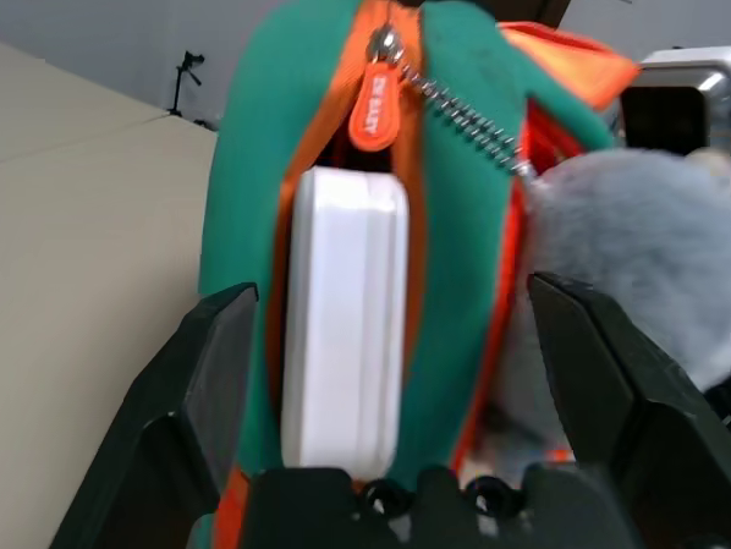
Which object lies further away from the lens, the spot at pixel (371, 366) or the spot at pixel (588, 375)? The spot at pixel (371, 366)
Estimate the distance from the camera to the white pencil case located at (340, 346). Approximately 13.0cm
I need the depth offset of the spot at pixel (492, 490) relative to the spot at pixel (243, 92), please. Approximately -8.6cm
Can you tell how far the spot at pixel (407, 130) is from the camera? Approximately 14.4cm
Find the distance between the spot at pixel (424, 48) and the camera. Approximately 15.0cm
